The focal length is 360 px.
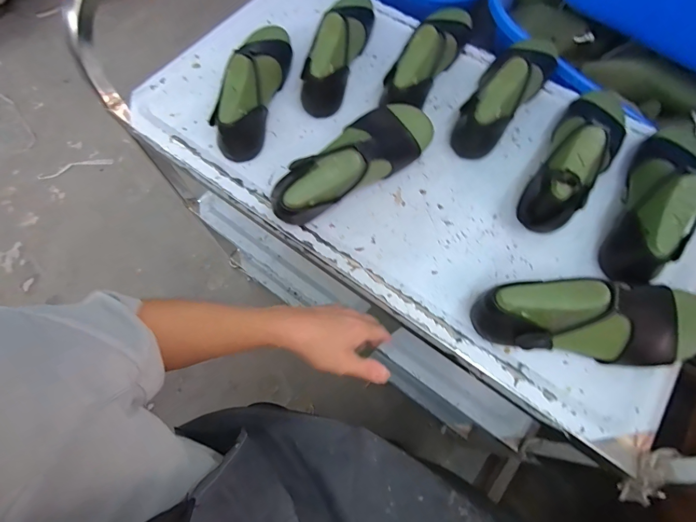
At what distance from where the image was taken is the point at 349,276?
43.1 cm

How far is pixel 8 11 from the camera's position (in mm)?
1718

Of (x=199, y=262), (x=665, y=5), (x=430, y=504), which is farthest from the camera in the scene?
(x=199, y=262)

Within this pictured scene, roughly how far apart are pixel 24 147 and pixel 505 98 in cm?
182.1

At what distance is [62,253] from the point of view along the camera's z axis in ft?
4.259

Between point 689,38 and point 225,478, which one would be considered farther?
point 689,38

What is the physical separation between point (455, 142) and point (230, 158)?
1.027 ft

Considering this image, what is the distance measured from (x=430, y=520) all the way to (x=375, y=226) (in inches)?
15.05

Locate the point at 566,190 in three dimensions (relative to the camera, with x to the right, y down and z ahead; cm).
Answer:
(24.1, -7.8, 39.3)

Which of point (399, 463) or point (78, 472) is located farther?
point (399, 463)

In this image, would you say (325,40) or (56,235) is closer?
(325,40)

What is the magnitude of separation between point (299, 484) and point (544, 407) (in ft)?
0.946

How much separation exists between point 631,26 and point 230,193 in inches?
27.86

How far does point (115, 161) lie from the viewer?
55.08 inches

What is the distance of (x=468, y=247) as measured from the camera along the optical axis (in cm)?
44.8

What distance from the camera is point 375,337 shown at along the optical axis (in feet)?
1.381

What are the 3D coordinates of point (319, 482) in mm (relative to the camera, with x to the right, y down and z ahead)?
(-36, 279, 448)

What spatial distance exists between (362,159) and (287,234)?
0.135 meters

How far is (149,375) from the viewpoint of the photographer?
29.4 cm

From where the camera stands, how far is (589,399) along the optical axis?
37.5 cm

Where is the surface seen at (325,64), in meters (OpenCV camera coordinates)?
(-0.030, -0.258, 0.468)

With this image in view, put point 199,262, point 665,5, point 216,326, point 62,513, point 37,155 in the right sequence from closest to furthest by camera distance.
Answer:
point 62,513 < point 216,326 < point 665,5 < point 199,262 < point 37,155

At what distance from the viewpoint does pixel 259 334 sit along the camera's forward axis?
15.27 inches
